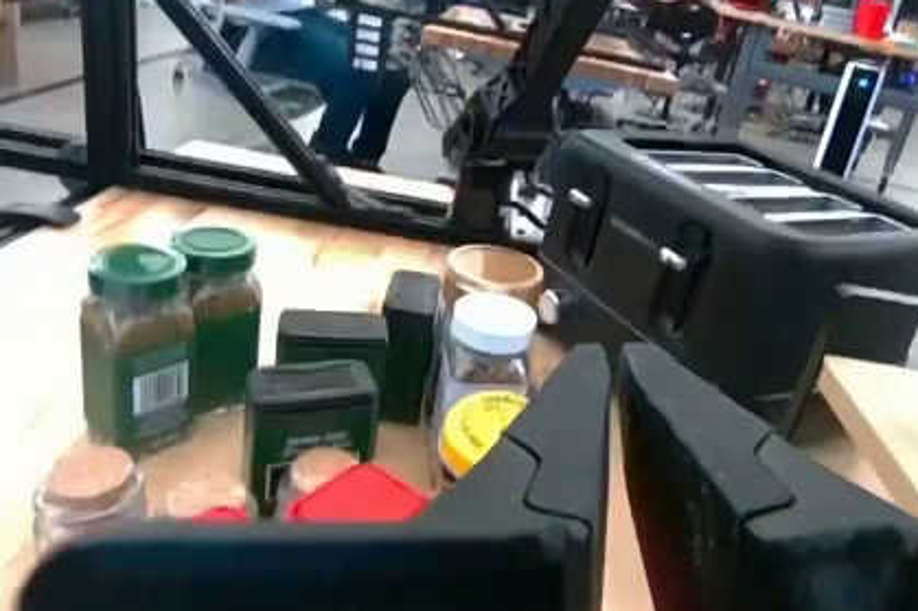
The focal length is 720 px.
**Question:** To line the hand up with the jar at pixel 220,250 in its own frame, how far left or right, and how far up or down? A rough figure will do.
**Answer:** Move the gripper 18 centimetres to the left and 7 centimetres down.

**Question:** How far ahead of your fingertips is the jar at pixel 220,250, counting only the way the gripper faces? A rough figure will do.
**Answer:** 27 centimetres forward.

